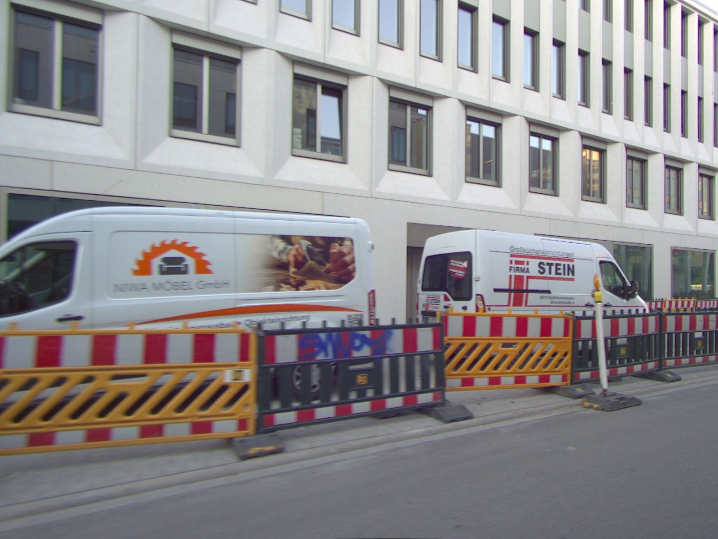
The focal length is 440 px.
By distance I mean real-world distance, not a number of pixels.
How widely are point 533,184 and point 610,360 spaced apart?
29.8 ft

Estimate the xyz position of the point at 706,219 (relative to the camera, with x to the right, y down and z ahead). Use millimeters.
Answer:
(15422, -2148, 18588)

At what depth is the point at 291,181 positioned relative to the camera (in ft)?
33.9

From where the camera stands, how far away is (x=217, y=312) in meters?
5.55

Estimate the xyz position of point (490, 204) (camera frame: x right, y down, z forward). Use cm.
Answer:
(395, -186, 1296)

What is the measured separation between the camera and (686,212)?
58.4 feet

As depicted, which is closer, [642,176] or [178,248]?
[178,248]

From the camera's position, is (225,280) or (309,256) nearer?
(225,280)

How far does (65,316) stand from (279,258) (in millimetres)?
2364

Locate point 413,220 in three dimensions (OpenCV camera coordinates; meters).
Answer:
(1.47, -1.26, 11.81)

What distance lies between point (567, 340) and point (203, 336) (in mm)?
4755

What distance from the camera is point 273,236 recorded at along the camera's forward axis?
5.88 meters

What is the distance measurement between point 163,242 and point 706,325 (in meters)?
8.76

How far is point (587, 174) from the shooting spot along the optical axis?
50.4ft

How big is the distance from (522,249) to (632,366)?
8.39 ft

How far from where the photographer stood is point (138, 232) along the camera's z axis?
5262mm

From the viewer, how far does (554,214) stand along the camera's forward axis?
14.2 meters

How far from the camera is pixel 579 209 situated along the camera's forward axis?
14753 mm

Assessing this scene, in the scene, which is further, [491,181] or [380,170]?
[491,181]

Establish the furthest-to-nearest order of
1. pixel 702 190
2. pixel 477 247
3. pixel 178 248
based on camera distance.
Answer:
1. pixel 702 190
2. pixel 477 247
3. pixel 178 248

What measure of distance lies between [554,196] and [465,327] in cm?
1078

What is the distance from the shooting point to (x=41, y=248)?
3909 millimetres

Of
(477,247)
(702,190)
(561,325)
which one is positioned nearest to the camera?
(561,325)
